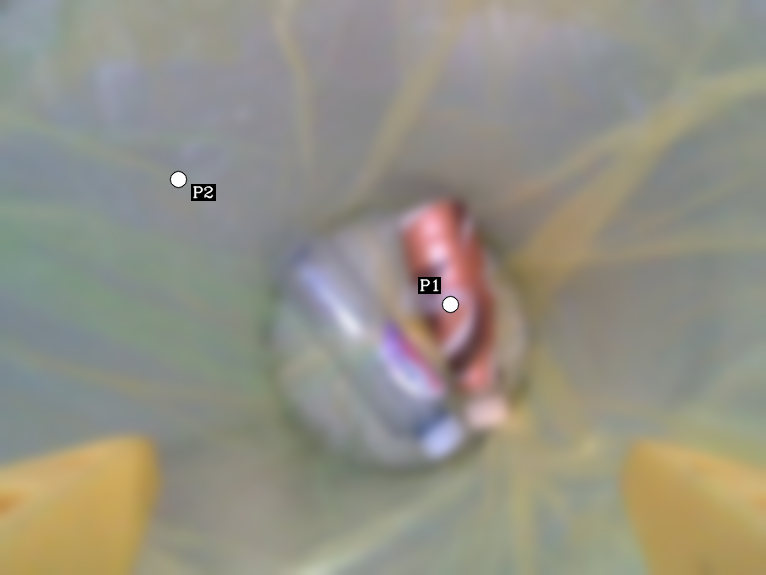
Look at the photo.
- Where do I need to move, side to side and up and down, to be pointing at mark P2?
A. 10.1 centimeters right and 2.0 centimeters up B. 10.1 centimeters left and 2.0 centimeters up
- B.
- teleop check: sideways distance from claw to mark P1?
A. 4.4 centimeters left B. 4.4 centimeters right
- B.
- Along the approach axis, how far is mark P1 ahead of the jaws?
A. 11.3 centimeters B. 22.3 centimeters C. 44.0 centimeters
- B.
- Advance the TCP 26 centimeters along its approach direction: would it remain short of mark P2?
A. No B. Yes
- A.
